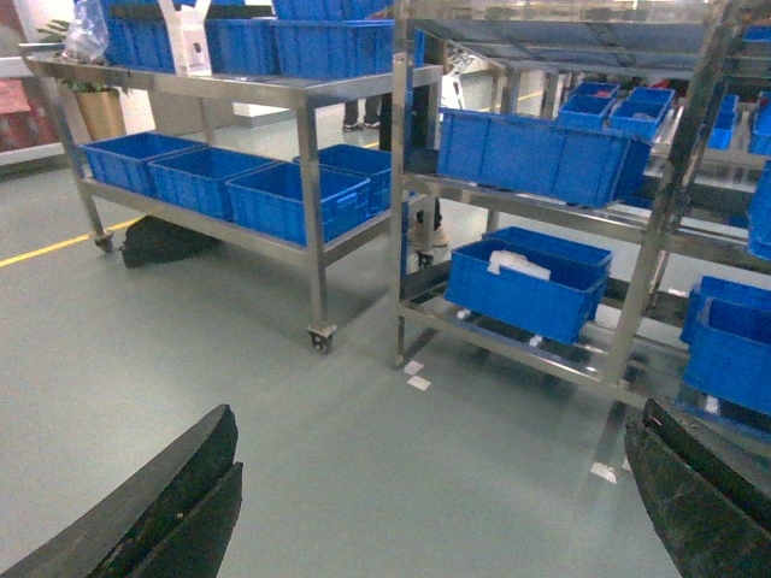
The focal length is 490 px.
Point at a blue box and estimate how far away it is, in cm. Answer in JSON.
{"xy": [552, 310], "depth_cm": 135.1}
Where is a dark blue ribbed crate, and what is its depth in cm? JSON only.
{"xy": [118, 159], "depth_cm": 199.0}
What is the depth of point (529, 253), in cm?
167.4
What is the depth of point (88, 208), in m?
2.276
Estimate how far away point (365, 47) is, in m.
1.489
